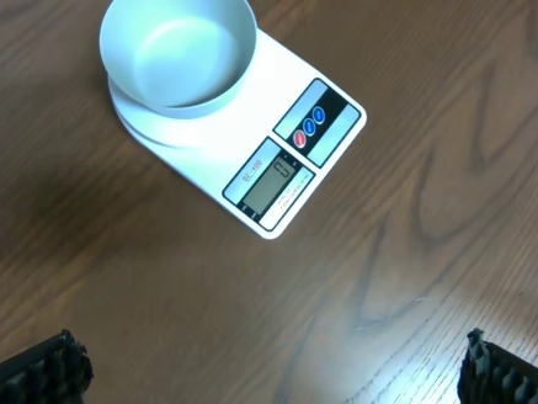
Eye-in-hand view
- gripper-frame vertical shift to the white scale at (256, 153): 3.0 centimeters down
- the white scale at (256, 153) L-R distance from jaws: 1.8 centimeters left
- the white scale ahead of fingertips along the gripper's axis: 27.4 centimeters
